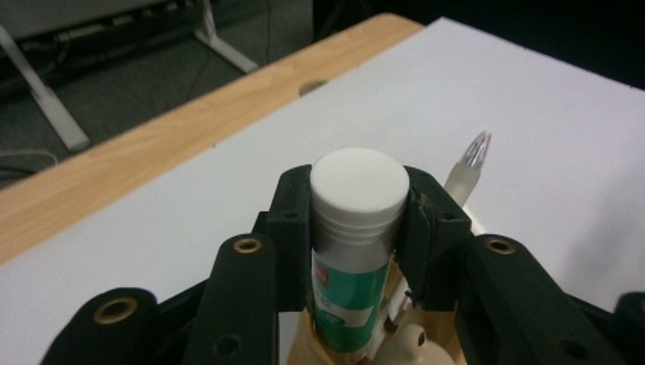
A straight line from pixel (288, 31) to the glue stick near (358, 189) would be 74.5 in long.
The distance from the camera to the glue stick near (358, 189) comes out to 3.6 in.
The camera is separated from pixel (422, 266) by 3.1 in.
The 3D distance between pixel (352, 257) and pixel (50, 269) comes to 8.8 in.
Looking at pixel (352, 257) and pixel (288, 31), the camera sits closer to pixel (352, 257).
From the camera's viewpoint, the farther of pixel (50, 269) and pixel (335, 25) is pixel (335, 25).
As far as I can tell, pixel (469, 58) is 16.3 in from the camera.
Taking depth into account, pixel (422, 266) and pixel (469, 58) are 16.2 in apart.
